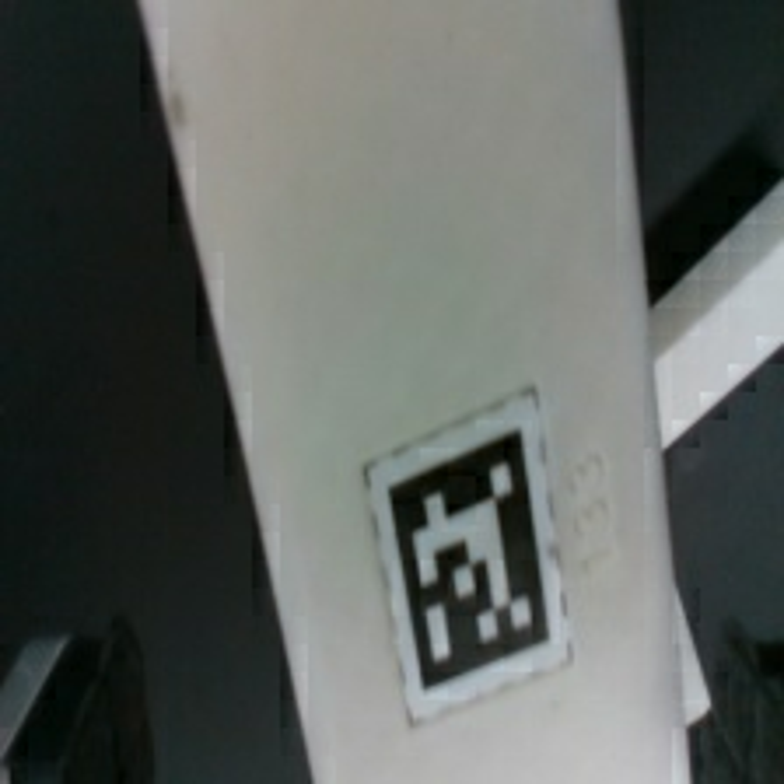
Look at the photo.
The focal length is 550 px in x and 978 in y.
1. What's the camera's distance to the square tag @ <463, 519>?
It's roughly 8.3 centimetres from the lens.
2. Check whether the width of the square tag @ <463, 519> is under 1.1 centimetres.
no
